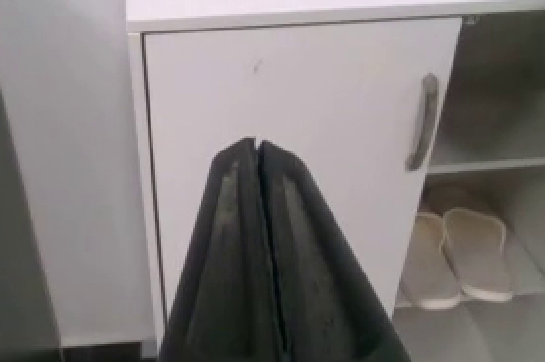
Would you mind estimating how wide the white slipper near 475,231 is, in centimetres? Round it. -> Something like 7 centimetres.
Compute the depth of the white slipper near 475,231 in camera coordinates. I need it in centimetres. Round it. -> It's roughly 75 centimetres from the lens.
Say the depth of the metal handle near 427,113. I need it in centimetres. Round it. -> The metal handle near 427,113 sits about 46 centimetres away.
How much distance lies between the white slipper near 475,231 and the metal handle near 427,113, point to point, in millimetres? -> Approximately 343 millimetres.
